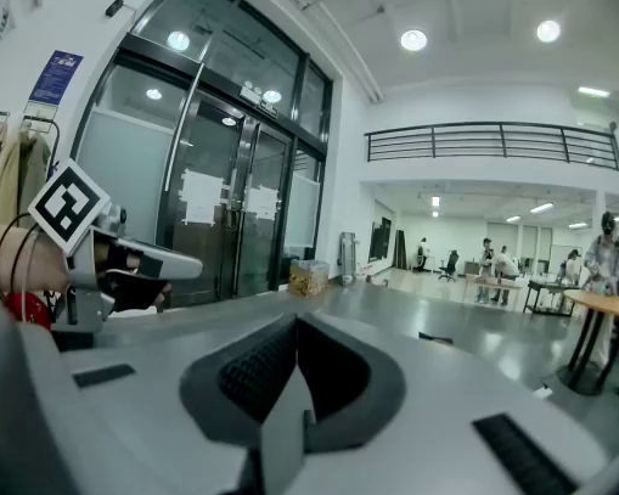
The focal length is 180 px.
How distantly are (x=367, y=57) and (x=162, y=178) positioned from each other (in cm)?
475.5

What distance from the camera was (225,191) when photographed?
2.045 metres

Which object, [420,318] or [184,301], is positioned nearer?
[184,301]

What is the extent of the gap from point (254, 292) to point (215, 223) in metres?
1.224

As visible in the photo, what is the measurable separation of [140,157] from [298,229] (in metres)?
2.605

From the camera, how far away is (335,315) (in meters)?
2.448

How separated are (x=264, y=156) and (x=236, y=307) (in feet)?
6.909

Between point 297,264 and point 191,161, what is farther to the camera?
point 297,264

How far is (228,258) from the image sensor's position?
7.399 feet

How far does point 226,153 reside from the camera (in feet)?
6.345

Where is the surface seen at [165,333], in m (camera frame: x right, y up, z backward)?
(-1.257, -0.820, -1.328)

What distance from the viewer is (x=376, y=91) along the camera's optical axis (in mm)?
3798

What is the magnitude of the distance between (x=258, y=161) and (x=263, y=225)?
0.935m

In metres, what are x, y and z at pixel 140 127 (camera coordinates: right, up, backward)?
(-1.641, 1.124, -1.124)

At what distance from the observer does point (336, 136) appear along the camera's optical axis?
11.057 feet

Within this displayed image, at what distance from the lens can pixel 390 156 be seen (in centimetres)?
402.1

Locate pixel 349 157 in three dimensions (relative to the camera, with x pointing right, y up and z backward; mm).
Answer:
(929, 1991, -3774)

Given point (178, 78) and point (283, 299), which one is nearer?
point (178, 78)

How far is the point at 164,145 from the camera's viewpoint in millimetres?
1373

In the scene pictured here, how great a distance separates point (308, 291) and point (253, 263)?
3.167 feet

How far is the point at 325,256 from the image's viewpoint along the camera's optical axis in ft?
11.797
